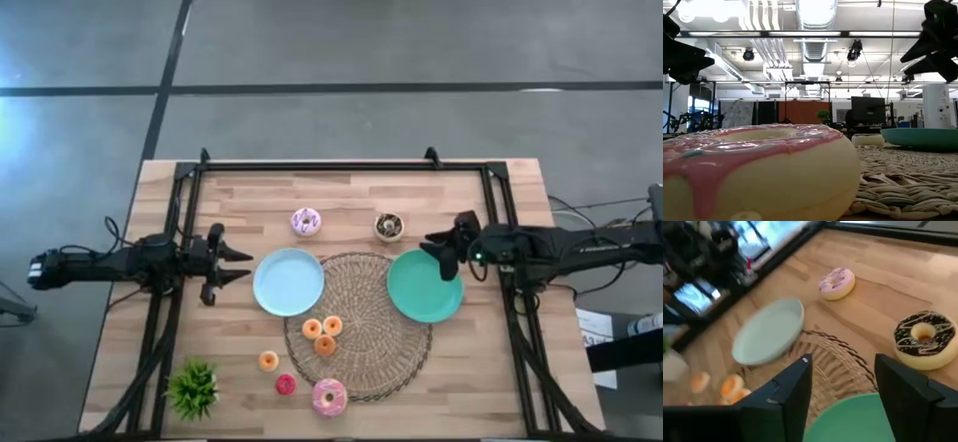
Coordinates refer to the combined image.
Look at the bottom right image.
Centering the tool tip on the brown donut located at (926, 339) calls for a sideways translation of 11.6cm right.
The forward distance from the fingertips along the approach axis to the brown donut located at (926, 339) is 13.9cm.
